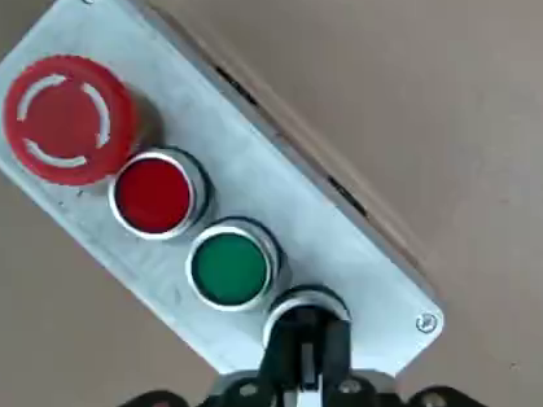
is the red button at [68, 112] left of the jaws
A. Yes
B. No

A. Yes

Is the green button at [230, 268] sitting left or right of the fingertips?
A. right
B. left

B. left

